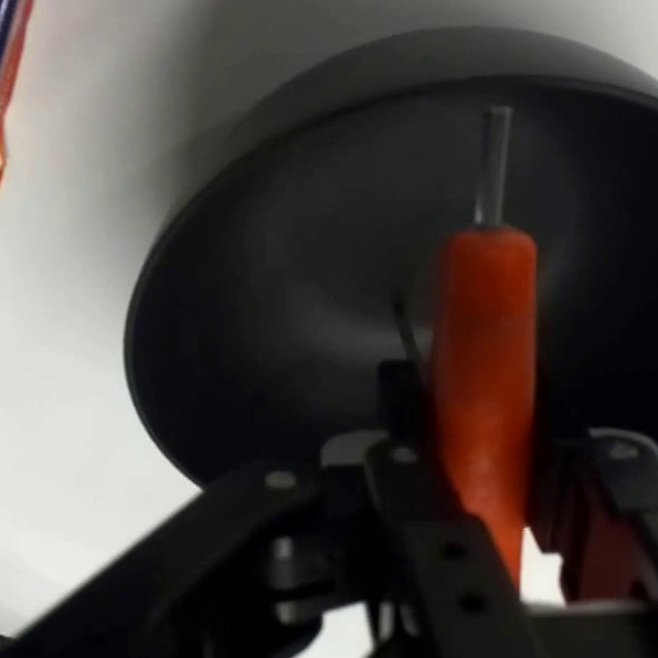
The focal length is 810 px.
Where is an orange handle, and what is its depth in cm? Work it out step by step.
Position in the image: (484, 335)
Endpoints: (433, 403), (533, 405)
Size in the image = sqrt((533 - 433)**2 + (405 - 403)**2) = 100 px
True size ~ 1.8 cm
Depth = focal length * true size / size in the image = 810 * 1.8 / 100 = 14.6 cm
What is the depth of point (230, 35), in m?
0.262
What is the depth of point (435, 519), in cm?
10.7
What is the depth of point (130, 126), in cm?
28.0
